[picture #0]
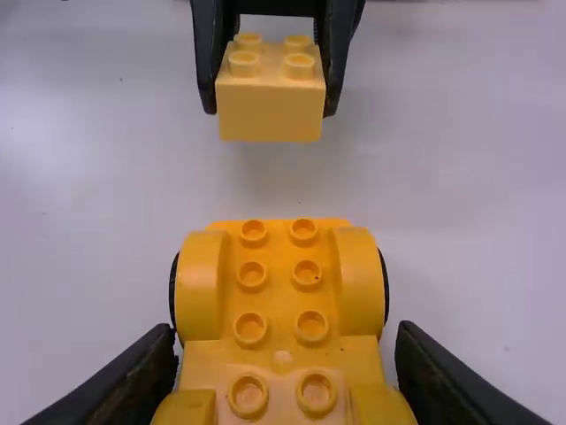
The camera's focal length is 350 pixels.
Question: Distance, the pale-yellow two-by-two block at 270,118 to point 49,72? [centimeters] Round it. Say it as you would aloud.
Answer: Twenty centimetres

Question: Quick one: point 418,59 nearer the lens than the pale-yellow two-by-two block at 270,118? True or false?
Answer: False

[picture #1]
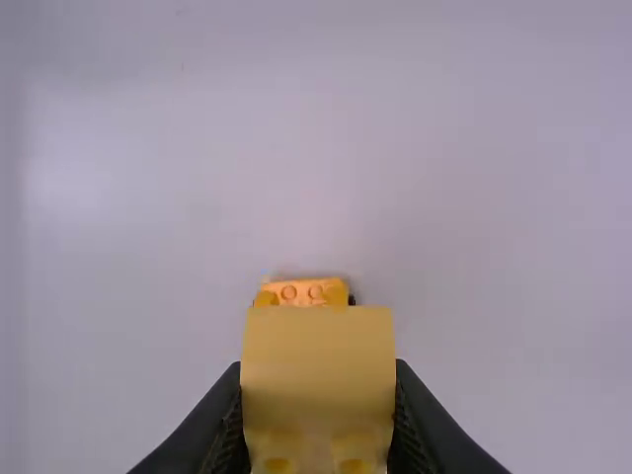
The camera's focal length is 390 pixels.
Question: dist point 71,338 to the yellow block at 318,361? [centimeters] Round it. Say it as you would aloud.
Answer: Twenty-seven centimetres

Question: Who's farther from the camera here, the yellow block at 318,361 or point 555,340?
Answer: Point 555,340

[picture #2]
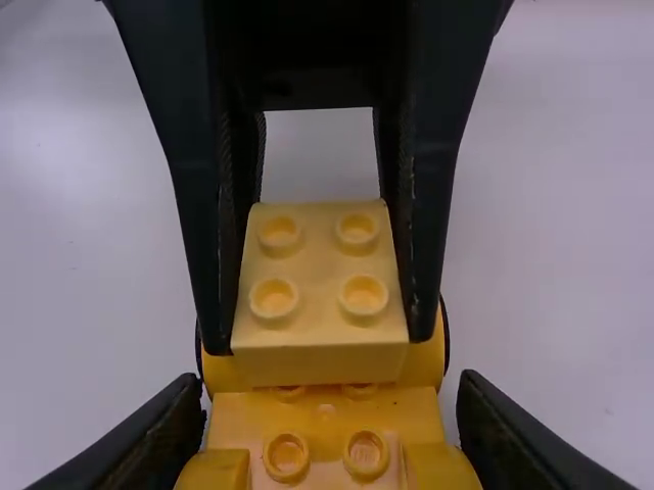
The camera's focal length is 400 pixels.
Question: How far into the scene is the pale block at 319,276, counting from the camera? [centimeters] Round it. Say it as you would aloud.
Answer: Eight centimetres

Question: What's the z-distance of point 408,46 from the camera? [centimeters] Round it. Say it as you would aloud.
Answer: Seven centimetres

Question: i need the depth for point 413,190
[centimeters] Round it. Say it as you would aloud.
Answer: Seven centimetres

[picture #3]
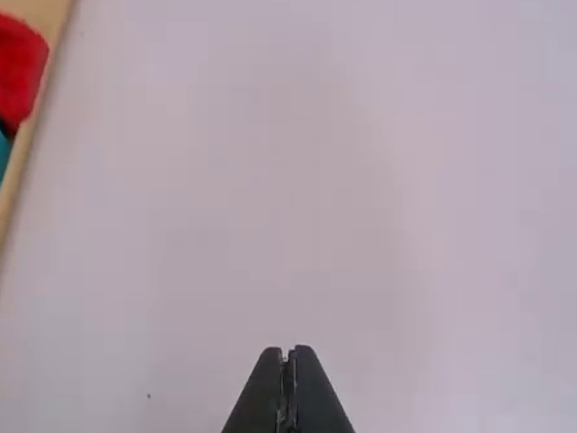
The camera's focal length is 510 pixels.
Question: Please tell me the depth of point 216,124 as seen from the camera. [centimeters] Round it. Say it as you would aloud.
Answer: Twenty-four centimetres

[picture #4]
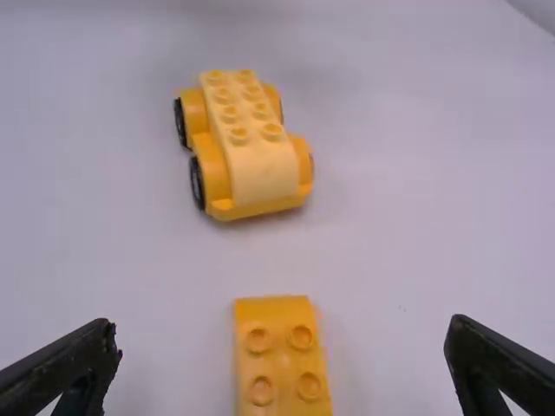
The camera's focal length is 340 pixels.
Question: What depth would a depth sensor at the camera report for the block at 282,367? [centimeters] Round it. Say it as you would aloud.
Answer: Twelve centimetres

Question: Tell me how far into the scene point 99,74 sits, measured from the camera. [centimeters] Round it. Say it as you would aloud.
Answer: Twenty-four centimetres

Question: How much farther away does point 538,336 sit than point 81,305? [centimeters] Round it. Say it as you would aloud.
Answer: Three centimetres

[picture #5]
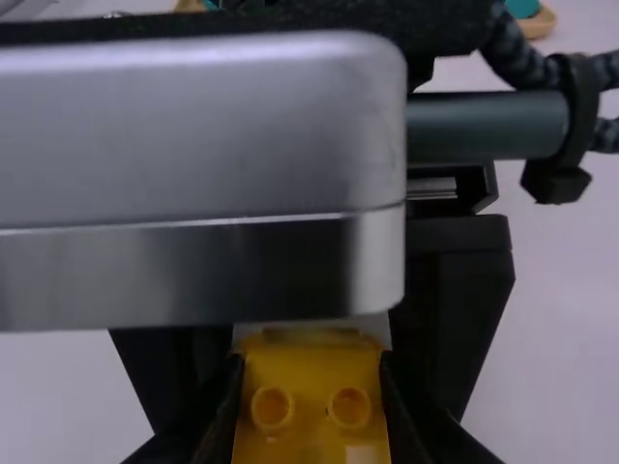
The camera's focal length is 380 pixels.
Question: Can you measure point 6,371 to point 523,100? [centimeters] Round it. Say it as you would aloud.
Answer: Nineteen centimetres

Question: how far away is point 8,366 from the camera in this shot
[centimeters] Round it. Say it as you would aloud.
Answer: Fifteen centimetres

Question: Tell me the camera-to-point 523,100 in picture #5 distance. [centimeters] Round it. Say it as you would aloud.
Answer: Seven centimetres

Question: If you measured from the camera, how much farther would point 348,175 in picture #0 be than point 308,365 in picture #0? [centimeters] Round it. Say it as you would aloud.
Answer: Eight centimetres

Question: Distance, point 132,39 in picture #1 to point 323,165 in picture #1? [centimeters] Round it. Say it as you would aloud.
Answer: Sixteen centimetres

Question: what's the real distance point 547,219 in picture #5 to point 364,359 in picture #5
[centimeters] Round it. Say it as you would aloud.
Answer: Sixteen centimetres

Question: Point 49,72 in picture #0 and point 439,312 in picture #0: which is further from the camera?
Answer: Point 49,72 in picture #0

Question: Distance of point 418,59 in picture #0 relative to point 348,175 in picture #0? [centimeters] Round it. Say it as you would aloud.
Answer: Thirteen centimetres

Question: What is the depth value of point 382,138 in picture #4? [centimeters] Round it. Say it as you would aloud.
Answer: Twenty-five centimetres

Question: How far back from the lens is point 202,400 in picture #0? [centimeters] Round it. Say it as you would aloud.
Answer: Eight centimetres

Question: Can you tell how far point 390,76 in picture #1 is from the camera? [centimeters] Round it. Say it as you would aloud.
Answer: Twenty-four centimetres

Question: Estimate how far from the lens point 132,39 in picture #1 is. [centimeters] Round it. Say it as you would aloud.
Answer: Twenty-six centimetres

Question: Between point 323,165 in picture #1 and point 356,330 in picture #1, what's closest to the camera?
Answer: Point 356,330 in picture #1

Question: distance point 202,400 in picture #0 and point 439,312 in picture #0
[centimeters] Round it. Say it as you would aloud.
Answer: Eight centimetres

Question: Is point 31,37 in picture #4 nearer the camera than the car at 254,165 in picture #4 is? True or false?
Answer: False

